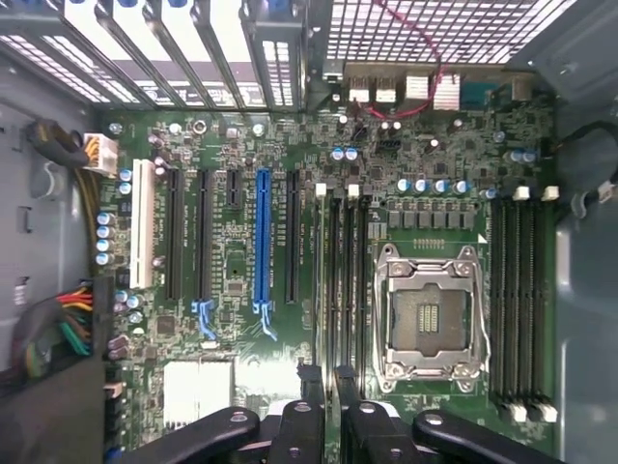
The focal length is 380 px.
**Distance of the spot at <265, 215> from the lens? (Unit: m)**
about 0.262 metres

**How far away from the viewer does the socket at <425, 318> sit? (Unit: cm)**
about 26.7 centimetres

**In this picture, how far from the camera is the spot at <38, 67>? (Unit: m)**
about 0.203 metres

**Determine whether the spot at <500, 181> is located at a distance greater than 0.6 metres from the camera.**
no

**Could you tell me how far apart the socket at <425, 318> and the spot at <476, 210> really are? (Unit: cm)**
about 8.6 centimetres

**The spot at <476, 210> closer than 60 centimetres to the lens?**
yes

